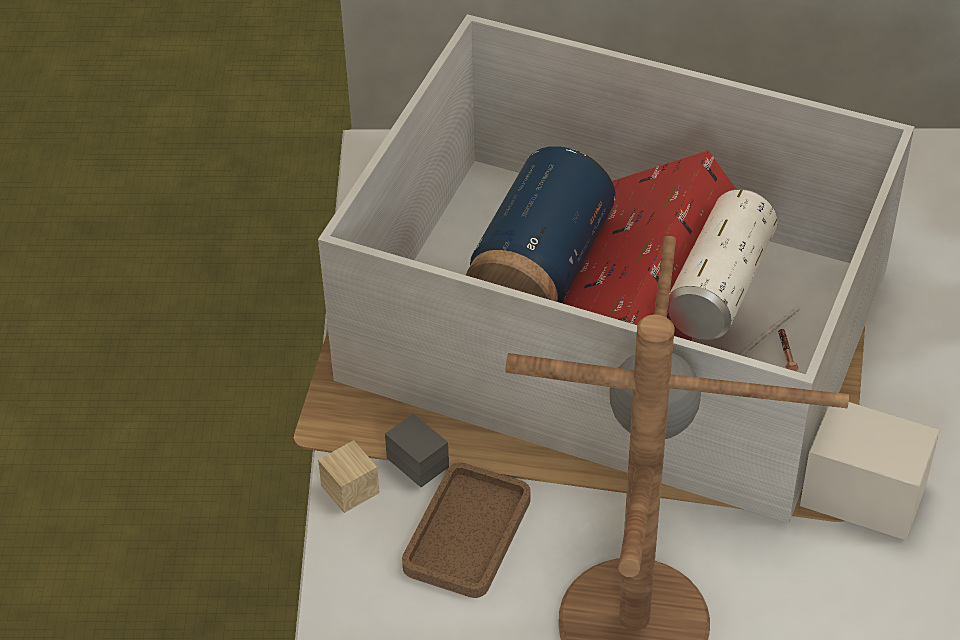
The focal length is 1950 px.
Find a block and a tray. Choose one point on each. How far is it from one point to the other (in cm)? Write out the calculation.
Block: at (348, 476), depth ≈ 154.1 cm
Tray: at (466, 530), depth ≈ 154.2 cm
Offset across the image ≈ 10.3 cm
Depth offset = 154.2 − 154.1 = 0.1 cm
Total distance = √(offset across the image² + depth offset²) = √(10.3² + 0.1²) = 10.3 cm
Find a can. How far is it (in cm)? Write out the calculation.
Pixel: (722, 264)
Edge pixels: (692, 249), (751, 279)
Size in the image = √((751 − 692)² + (279 − 249)²) = 66 px
Physical size ≈ 5.1 cm
Depth = focal length × physical size ÷ size in the image = 1950 × 5.1 ÷ 66 = 150.7 cm
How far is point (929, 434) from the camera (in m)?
1.510
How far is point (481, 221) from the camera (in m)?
1.773
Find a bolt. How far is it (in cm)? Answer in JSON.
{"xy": [787, 351], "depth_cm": 165.0}
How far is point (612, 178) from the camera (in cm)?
177.2
